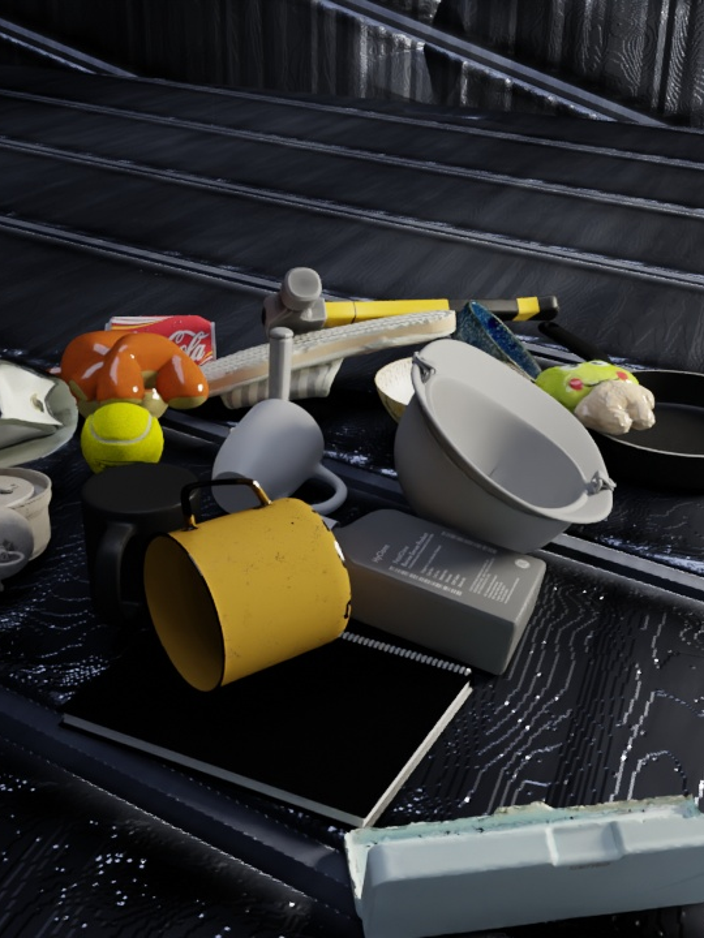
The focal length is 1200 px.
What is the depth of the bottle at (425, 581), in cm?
81.1
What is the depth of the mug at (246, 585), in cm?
73.0
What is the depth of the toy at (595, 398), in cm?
105.3
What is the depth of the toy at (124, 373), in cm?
108.3
